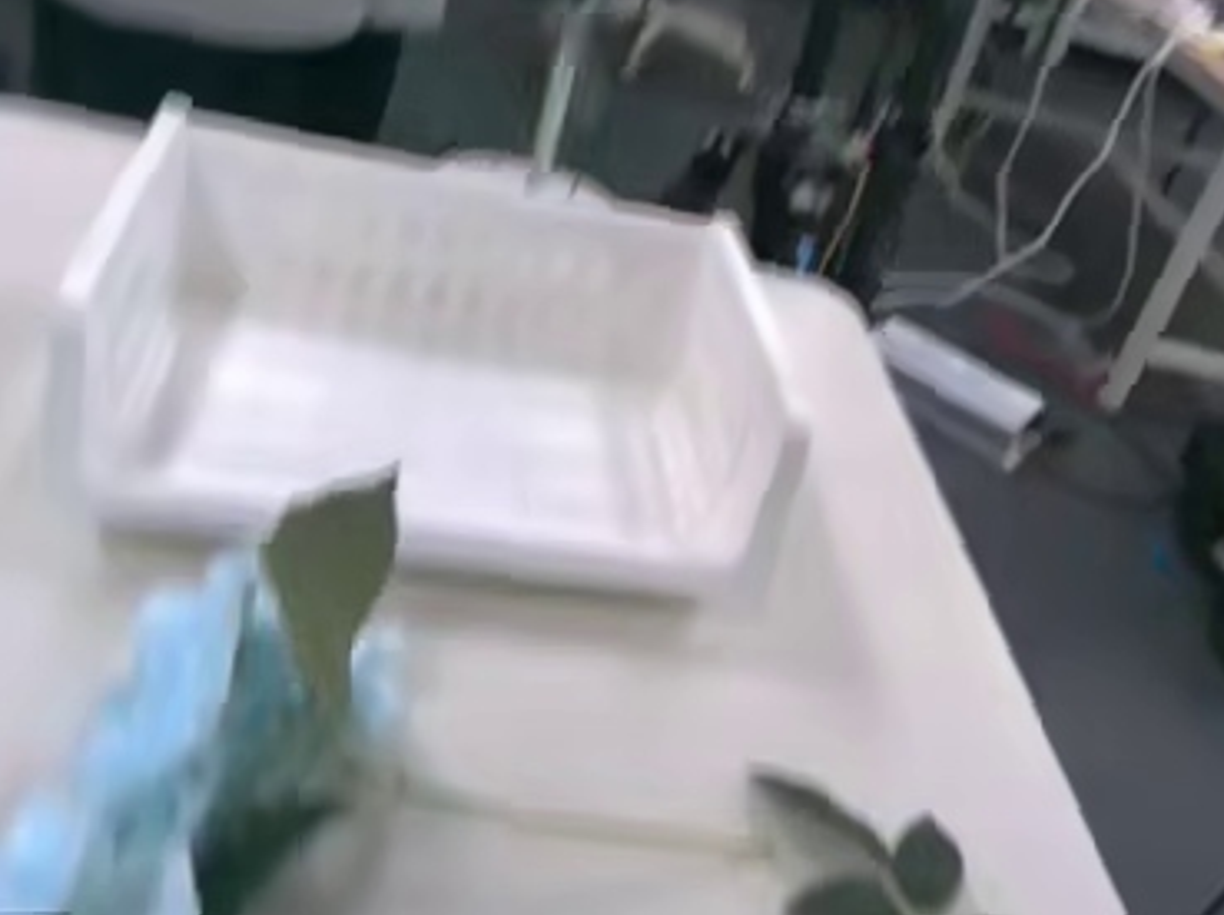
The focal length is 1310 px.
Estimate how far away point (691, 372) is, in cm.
84.3
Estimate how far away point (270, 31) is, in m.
1.08
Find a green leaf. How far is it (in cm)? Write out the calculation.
Pixel: (927, 866)
Edges: (898, 838), (957, 897)
Apparent size = √((957 - 898)² + (897 - 838)²) = 83 px
Physical size ≈ 3.5 cm
Distance = focal length × physical size / apparent size = 1310 × 3.5 / 83 = 55.2 cm
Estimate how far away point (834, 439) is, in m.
0.90
